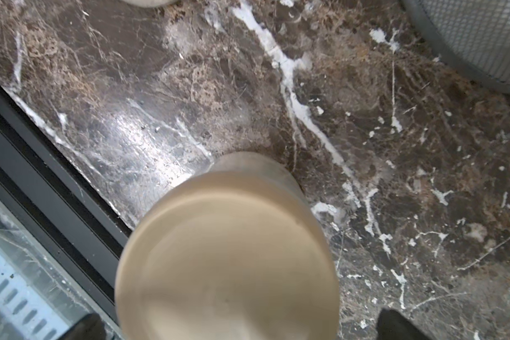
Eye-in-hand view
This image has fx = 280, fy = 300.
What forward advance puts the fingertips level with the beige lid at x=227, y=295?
0.6 cm ahead.
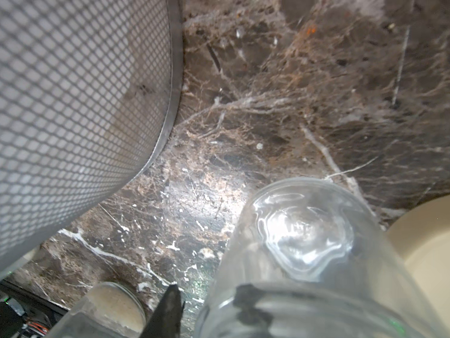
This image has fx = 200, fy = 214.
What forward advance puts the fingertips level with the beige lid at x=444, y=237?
1.4 cm ahead.
